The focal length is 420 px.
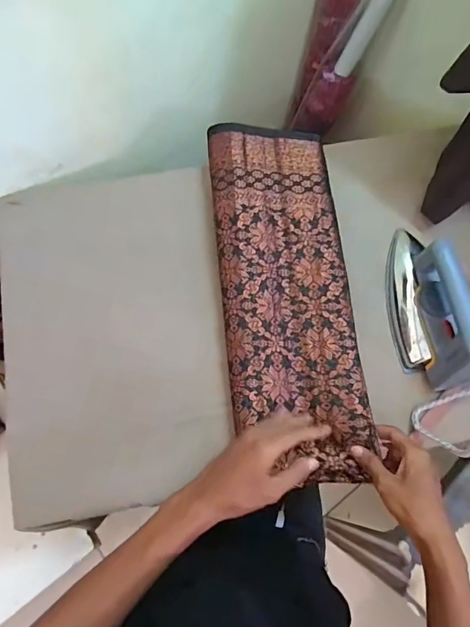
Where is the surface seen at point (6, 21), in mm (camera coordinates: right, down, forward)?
(-278, -355, 510)

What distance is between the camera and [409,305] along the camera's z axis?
0.591 metres

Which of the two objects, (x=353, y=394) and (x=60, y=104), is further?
(x=60, y=104)

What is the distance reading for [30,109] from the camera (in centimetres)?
60.1

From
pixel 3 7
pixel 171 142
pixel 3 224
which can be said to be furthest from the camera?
pixel 171 142

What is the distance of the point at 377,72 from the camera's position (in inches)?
31.09

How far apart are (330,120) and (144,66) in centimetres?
38.1

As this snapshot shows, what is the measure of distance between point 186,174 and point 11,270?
32.9 centimetres

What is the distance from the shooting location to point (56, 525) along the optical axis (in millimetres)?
556

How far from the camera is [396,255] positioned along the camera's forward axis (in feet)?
1.987

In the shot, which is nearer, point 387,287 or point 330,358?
point 330,358

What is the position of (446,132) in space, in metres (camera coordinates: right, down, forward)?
(0.334, -0.286, 0.674)

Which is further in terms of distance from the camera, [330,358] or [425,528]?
[330,358]

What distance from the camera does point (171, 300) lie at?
0.774 metres

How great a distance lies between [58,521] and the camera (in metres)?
0.557

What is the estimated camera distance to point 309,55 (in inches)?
31.66

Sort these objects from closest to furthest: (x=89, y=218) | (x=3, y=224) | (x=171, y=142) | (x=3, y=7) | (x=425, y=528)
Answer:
(x=425, y=528)
(x=3, y=7)
(x=3, y=224)
(x=89, y=218)
(x=171, y=142)

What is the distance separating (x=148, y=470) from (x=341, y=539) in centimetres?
72.4

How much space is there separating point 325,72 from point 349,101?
0.240 ft

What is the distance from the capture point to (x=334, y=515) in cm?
126.9

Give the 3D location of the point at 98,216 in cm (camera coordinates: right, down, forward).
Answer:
(-22.5, -16.0, 69.4)

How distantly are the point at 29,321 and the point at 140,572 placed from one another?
402mm

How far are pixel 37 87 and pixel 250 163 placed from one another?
0.316m
